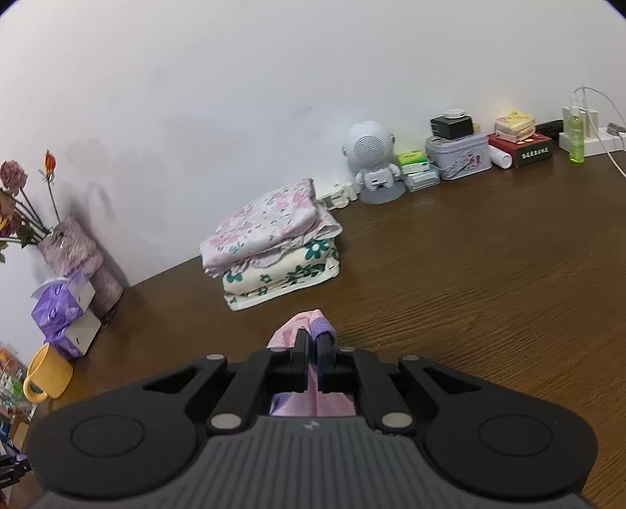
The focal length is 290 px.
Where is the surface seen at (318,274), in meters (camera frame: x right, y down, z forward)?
(0.007, 0.012, 0.366)

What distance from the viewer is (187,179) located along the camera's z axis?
51.4cm

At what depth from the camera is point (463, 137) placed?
1.359ft

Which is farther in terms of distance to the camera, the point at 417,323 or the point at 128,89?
the point at 128,89

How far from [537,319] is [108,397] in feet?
0.962

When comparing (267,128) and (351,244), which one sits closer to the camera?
(351,244)

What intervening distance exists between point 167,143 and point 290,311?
39.8cm

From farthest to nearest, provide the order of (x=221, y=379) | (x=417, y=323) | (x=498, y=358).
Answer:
1. (x=417, y=323)
2. (x=498, y=358)
3. (x=221, y=379)

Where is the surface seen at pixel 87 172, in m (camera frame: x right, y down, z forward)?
(-0.500, -0.206, 0.482)

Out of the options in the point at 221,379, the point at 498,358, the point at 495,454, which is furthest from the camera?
the point at 498,358

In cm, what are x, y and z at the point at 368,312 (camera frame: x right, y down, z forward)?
(5.8, 4.9, 29.9)

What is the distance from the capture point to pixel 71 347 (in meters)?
0.436

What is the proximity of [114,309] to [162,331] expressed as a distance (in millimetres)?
270

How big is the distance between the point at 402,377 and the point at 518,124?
55.1 centimetres

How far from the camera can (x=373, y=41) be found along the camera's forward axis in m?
0.377

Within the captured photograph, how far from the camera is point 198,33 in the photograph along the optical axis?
1.168 feet

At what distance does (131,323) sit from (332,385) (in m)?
0.536

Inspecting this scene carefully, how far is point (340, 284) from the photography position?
0.350 meters

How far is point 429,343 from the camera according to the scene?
0.785 ft

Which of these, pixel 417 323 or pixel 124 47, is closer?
pixel 417 323

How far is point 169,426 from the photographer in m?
0.050

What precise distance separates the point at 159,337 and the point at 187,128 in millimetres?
368

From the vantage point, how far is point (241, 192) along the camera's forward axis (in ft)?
1.751
